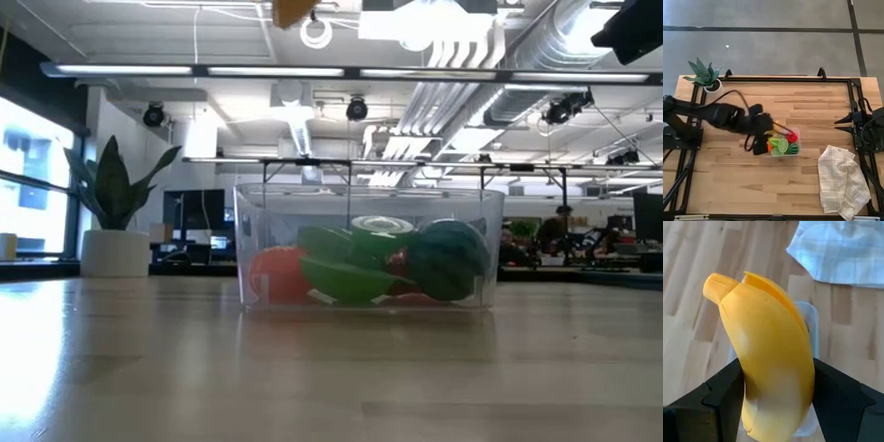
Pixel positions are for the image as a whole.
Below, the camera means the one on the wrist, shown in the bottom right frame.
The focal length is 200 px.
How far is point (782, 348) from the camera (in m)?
0.084
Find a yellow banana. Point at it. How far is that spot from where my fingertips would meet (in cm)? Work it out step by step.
Where the fingertips would meet: at (780, 367), depth ≈ 11.0 cm
Yellow banana: at (766, 352), depth ≈ 8.5 cm
Ahead = object depth - fingertip depth = 8.5 - 11.0 = -2.5 cm
Right of the fingertips ≈ -0.8 cm
Down from the fingertips ≈ -1.1 cm
Total distance = √(ahead² + right² + down²) = √((-2.5)² + (-0.8)² + (-1.1)²) = 2.8 cm
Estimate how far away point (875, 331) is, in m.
0.381
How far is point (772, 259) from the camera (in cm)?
45.0
